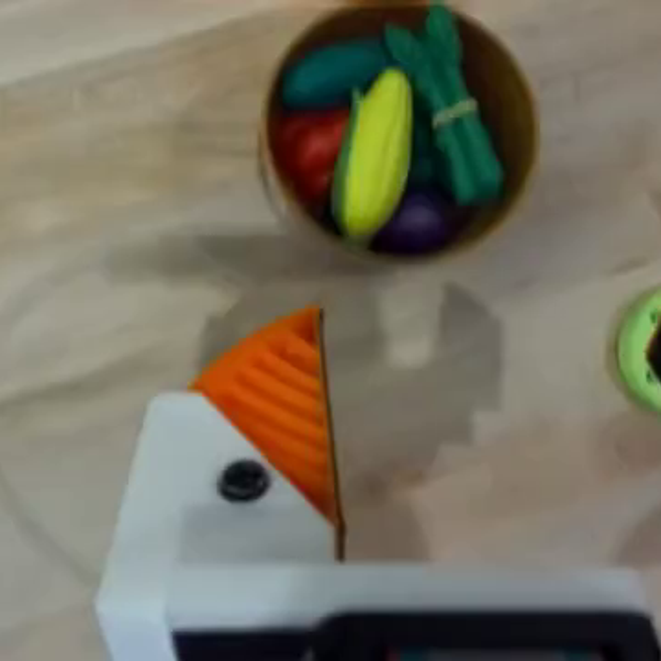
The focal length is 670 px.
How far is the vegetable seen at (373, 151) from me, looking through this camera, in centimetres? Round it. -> approx. 35 centimetres
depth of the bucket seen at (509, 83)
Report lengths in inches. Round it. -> approx. 15 inches
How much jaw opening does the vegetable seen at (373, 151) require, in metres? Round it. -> approx. 0.04 metres
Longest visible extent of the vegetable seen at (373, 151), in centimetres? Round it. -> approx. 10 centimetres
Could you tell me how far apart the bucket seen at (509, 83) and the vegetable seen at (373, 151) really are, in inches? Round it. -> approx. 4 inches
